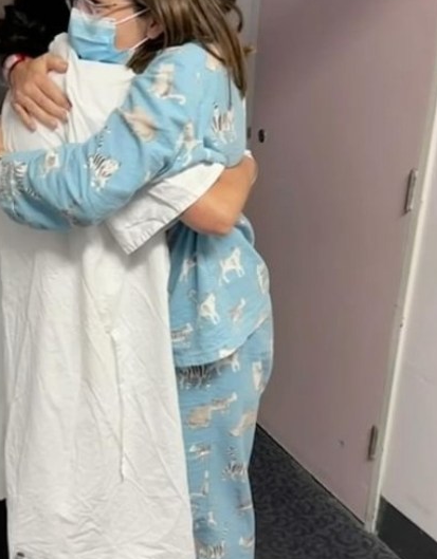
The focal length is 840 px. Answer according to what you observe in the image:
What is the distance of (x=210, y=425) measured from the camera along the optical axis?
1565 millimetres

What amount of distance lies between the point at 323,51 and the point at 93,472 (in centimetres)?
133

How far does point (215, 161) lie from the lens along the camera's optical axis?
4.43ft

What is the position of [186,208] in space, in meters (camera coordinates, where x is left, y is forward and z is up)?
(0.05, 1.33, 0.11)

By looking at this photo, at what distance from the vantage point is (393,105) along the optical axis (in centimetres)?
206

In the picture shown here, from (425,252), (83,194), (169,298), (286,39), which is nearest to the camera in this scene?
(83,194)

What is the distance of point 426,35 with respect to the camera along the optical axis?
1.94m

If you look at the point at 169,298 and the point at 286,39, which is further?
the point at 286,39

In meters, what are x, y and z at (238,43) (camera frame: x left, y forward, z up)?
(-0.03, 1.38, 0.38)

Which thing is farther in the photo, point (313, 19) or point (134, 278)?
point (313, 19)

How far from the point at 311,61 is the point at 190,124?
1.14 m

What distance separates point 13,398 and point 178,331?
1.07 ft

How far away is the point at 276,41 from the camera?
8.04ft

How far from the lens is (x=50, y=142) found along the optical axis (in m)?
1.35

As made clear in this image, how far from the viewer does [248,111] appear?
2657mm

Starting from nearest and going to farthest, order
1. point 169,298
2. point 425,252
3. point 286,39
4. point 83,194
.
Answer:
point 83,194
point 169,298
point 425,252
point 286,39

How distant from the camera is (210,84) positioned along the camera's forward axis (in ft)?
4.31

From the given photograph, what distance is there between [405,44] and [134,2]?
2.98 ft

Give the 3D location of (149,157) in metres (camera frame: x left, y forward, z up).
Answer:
(0.10, 1.26, 0.18)

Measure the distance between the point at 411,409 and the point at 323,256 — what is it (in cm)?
49

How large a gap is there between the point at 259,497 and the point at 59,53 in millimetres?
1529

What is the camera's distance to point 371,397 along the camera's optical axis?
2268mm

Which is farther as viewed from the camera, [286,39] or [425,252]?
[286,39]
